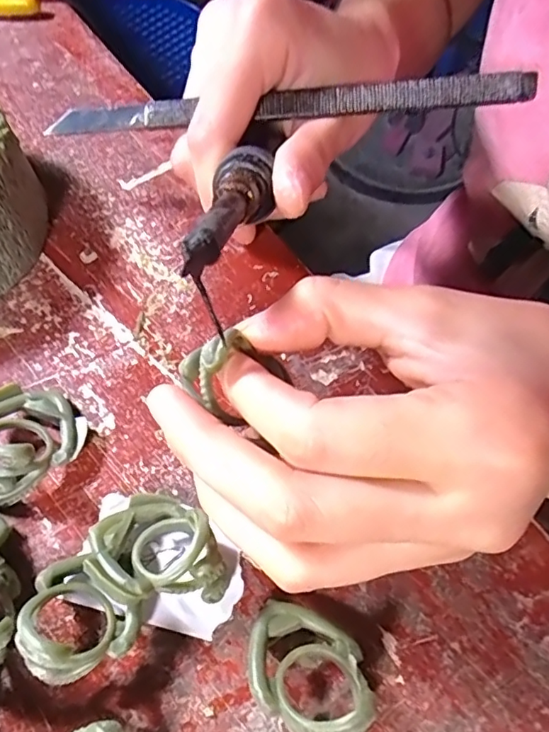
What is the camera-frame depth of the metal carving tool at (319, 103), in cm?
18.4
